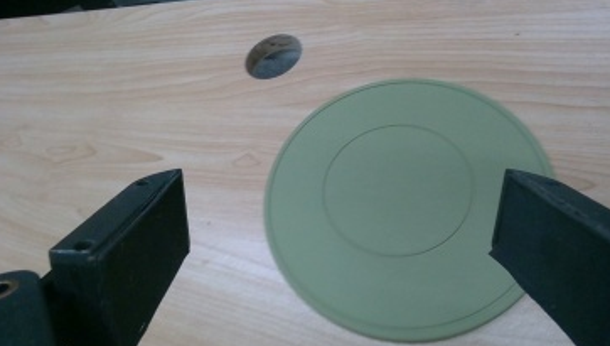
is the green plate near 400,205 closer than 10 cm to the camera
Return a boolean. False
